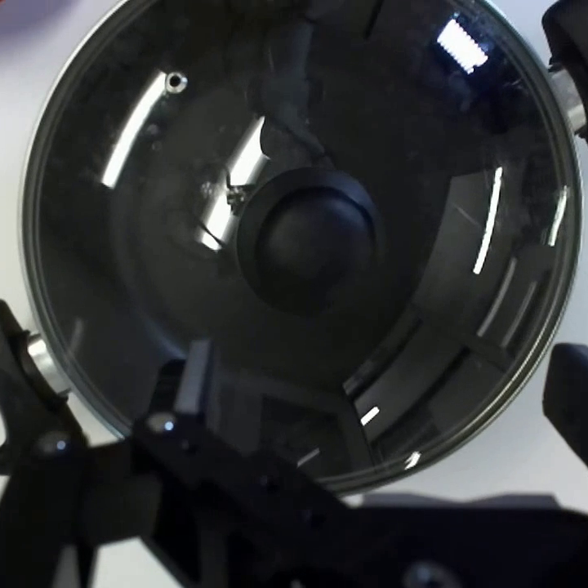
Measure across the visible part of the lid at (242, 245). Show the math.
Real span ≈ 24.7 cm
Edge pixels: (24, 245), (576, 245)
Span in the image = 576 - 24 = 552 px
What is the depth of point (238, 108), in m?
0.25
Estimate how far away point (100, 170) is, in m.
0.26
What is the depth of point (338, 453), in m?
0.31
